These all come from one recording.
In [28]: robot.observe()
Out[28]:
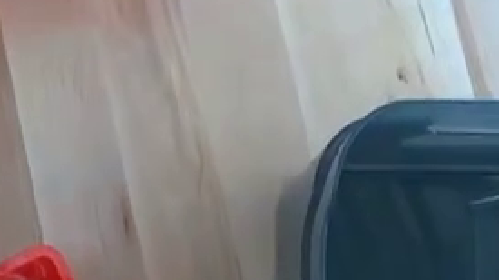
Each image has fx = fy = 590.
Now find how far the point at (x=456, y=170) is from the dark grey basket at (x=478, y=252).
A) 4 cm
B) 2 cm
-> A
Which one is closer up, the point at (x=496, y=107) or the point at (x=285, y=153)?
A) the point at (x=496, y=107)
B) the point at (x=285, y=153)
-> A
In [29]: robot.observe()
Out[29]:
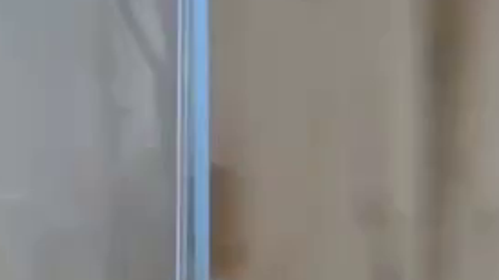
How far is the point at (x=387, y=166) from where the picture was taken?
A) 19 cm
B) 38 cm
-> A
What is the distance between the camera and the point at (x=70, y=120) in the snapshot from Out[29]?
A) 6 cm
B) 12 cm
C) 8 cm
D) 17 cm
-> D
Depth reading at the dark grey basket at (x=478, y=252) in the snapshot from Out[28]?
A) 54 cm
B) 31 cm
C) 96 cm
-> B
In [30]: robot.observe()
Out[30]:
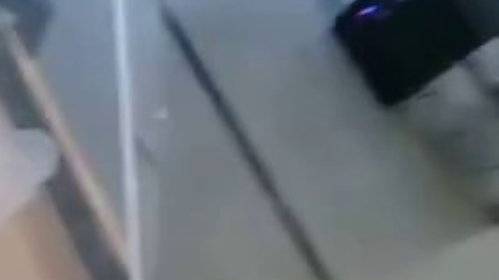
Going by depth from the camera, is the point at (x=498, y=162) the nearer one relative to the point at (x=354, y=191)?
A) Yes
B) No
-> B
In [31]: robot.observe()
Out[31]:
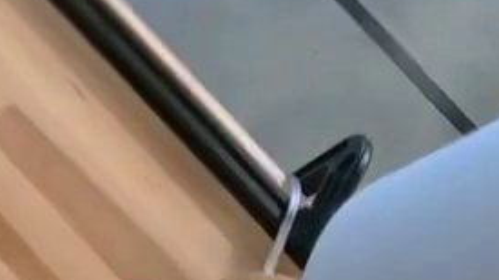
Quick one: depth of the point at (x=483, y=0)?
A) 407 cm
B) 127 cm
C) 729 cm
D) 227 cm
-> D
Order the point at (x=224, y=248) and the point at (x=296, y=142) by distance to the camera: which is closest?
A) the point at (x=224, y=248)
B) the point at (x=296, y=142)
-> A
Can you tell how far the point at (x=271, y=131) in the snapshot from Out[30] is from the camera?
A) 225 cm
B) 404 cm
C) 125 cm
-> A
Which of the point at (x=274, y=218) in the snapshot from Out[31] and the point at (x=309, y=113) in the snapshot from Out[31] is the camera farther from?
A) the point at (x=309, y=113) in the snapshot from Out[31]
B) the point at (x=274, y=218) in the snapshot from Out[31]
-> A
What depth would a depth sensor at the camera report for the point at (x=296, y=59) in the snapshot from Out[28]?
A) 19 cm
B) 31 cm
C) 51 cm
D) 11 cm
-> B
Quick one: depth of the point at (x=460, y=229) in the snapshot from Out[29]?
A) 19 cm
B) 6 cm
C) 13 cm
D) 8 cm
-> A
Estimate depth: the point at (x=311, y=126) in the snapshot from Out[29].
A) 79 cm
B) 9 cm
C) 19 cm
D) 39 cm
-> C
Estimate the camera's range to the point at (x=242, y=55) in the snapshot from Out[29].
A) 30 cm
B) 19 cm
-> B
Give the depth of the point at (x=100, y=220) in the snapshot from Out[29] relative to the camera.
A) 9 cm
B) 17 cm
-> B
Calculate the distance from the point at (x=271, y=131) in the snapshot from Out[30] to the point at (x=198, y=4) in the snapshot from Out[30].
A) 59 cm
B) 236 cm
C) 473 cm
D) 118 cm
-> A
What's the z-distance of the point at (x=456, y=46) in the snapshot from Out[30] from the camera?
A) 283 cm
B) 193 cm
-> A
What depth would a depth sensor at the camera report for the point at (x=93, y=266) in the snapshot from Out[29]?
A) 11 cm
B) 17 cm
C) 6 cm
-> B
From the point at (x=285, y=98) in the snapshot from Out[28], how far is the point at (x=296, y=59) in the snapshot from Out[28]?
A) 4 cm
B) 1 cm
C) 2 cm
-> C
